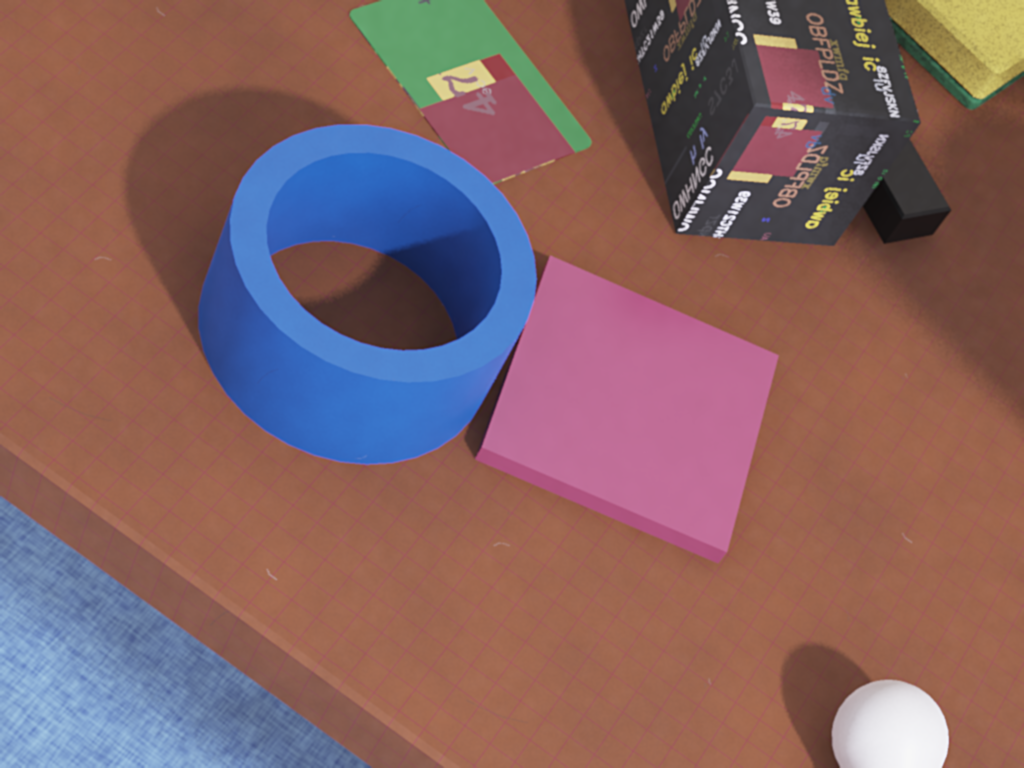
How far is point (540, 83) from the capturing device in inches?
33.80

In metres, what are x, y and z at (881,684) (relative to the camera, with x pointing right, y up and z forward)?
(0.114, -0.093, 0.724)

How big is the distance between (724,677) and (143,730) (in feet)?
2.454

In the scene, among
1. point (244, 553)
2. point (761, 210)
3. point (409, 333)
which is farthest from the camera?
point (761, 210)

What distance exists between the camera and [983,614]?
0.788m

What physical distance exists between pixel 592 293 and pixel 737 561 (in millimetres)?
106

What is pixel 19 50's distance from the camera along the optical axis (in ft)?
2.600

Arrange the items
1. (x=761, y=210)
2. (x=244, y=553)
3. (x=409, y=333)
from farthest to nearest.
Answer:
1. (x=761, y=210)
2. (x=409, y=333)
3. (x=244, y=553)

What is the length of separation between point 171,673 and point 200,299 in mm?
729

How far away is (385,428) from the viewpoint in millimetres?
728

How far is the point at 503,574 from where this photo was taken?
0.738 metres

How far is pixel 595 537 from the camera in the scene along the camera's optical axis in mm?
756

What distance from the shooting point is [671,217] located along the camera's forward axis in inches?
33.21

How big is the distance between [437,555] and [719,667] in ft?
0.317

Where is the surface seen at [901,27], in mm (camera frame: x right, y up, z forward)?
(154, 141, 929)

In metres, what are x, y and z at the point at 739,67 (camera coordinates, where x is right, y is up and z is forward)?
(0.077, 0.107, 0.795)

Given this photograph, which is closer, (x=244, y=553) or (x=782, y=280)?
(x=244, y=553)

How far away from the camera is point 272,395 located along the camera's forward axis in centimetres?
72.5

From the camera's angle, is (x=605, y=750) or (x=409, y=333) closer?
(x=605, y=750)

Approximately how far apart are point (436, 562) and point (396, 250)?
117 millimetres

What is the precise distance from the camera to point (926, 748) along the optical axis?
71.2cm

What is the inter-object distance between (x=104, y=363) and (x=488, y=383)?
120 mm
